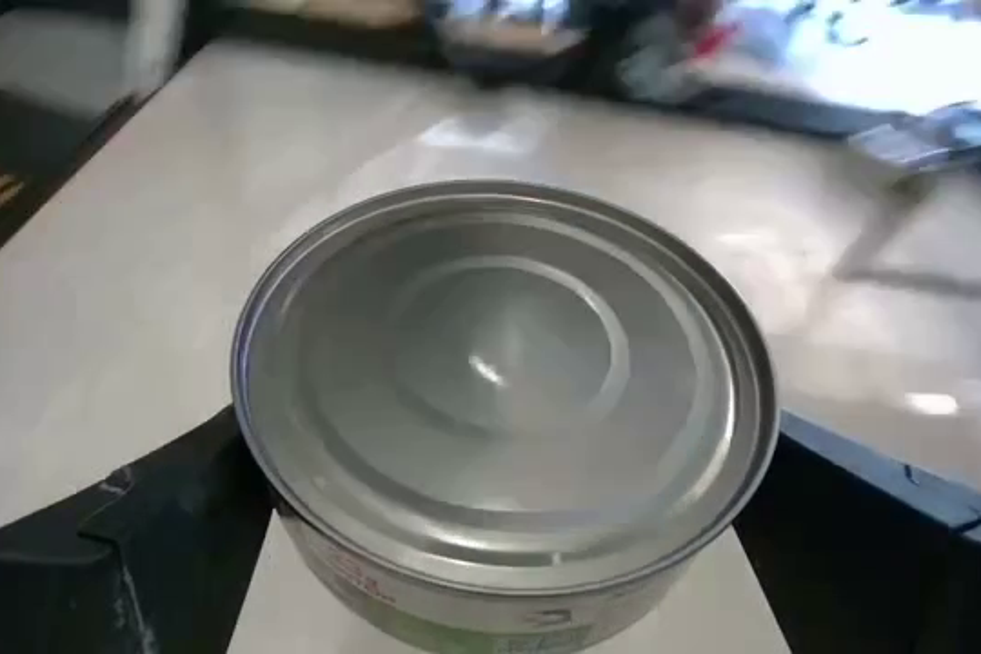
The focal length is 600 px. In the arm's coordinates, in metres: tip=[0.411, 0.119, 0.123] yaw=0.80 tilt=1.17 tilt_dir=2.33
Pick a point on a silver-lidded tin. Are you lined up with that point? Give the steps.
Silver-lidded tin: pixel (498, 393)
Going straight down, the gripper lands at: (509, 427)
Offset right in the picture ≈ -0.006 m
Offset up in the picture ≈ -0.007 m (measured in the arm's xy plane; from this camera angle, the point appears above the landing spot)
Picture right, in the arm's axes = (cos(yaw), sin(yaw)) = (cos(0.80), sin(0.80)) = (0.697, 0.717)
Picture up, in the arm's axes = (-sin(yaw), cos(yaw)) = (-0.717, 0.697)
Move = offset right * picture right + offset up * picture up = -0.006 * (0.697, 0.717) + (-0.007) * (-0.717, 0.697) = (0.001, -0.009) m
Target = tip + move = (0.411, 0.119) + (0.001, -0.009) = (0.412, 0.110) m
Length of the move = sqrt(0.001^2 + (-0.009)^2) = 0.009 m
Lined up (within 0.02 m)? 0.009 < 0.02, so yes
